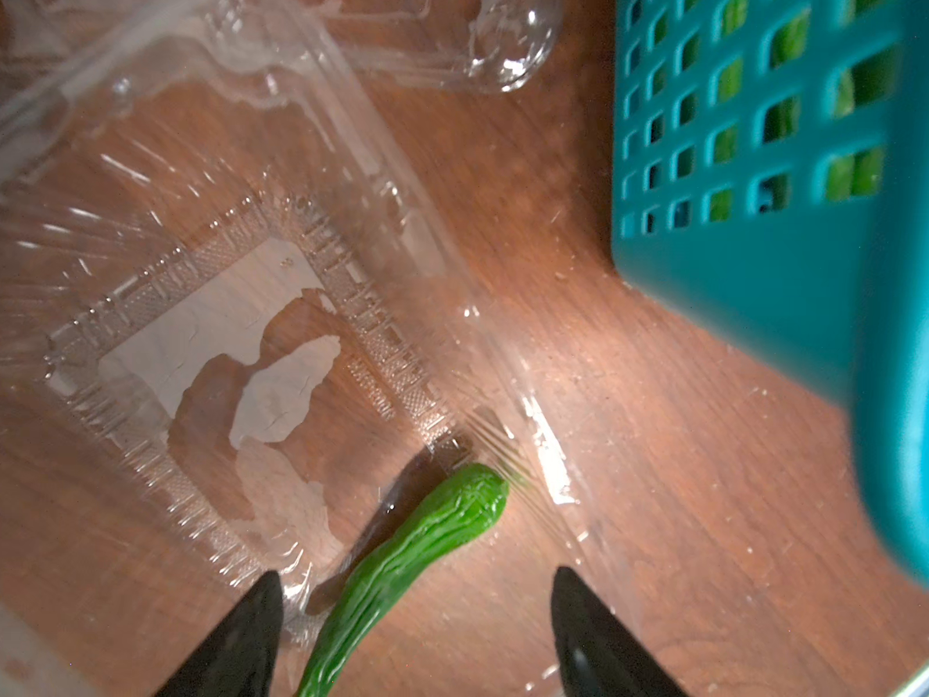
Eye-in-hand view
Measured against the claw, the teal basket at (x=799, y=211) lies right.
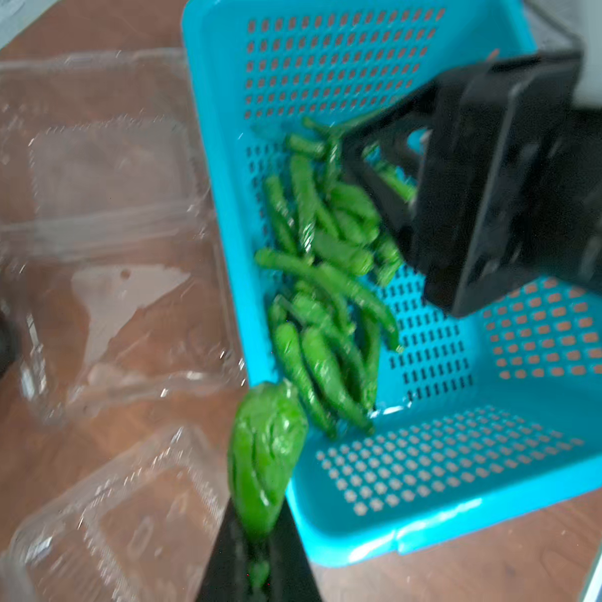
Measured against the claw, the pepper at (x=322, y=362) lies right.
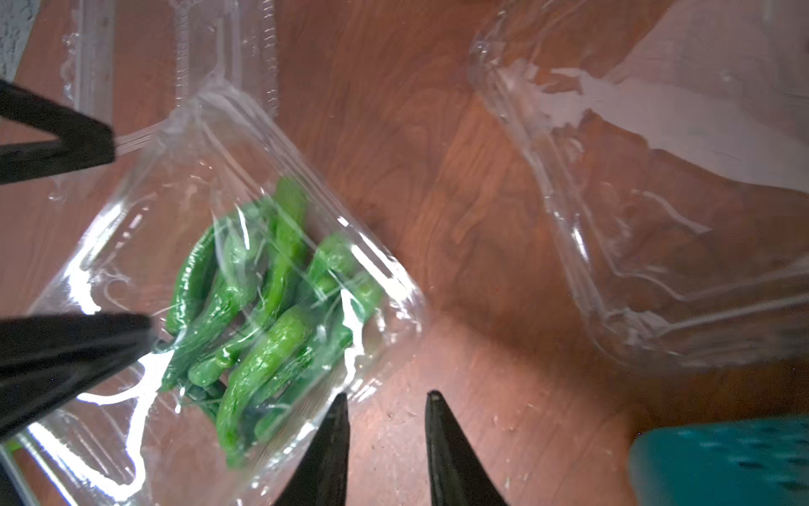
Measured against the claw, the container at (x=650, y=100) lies right.
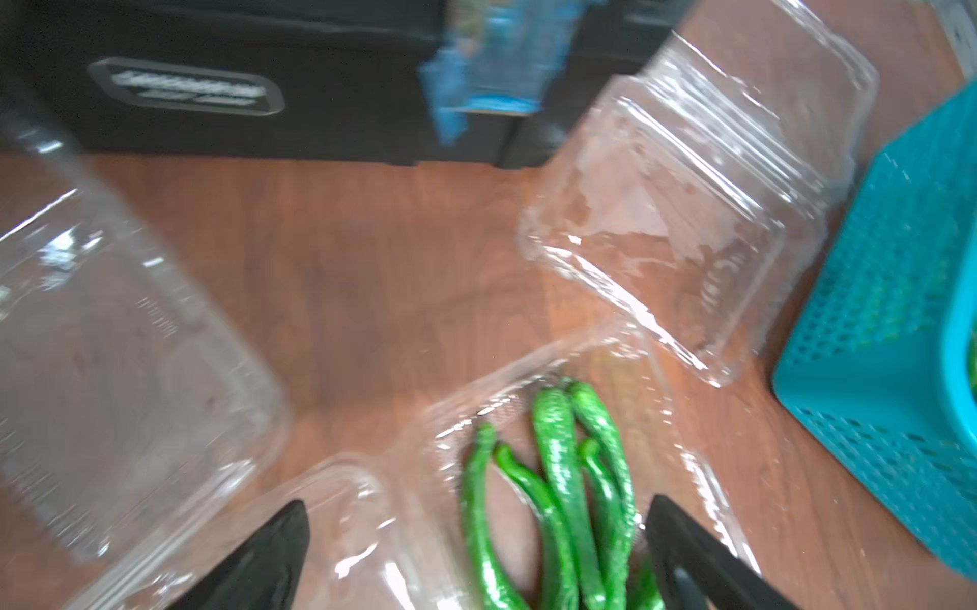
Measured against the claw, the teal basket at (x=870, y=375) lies right.
